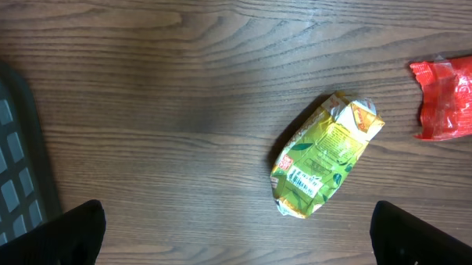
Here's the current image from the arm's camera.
How far is the green packet at (322, 152) laterally from where the fingertips are?
(A) right 9cm (B) left 9cm
Answer:
(A)
How far forward is the green packet at (322, 152), measured from the fingertips along where the gripper points?
(A) 14cm (B) 29cm
Answer:
(A)
